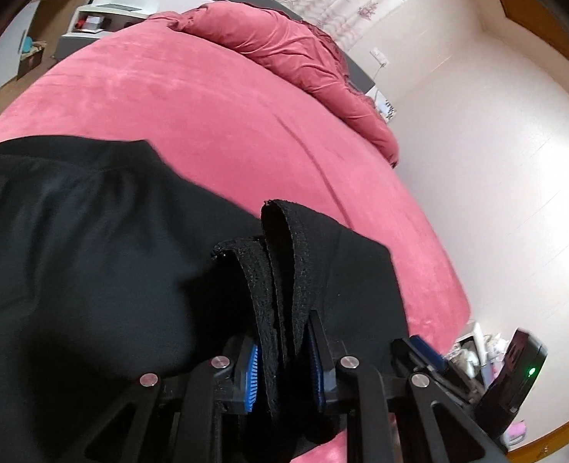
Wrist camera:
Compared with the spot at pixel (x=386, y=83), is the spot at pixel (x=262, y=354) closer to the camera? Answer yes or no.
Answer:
Yes
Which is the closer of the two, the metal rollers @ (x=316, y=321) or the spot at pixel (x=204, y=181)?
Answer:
I'd need a view that shows the metal rollers, and this one doesn't.
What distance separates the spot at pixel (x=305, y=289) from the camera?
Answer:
About 10.8 cm from the camera.
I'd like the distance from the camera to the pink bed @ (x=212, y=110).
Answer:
Estimated at 33.3 cm.
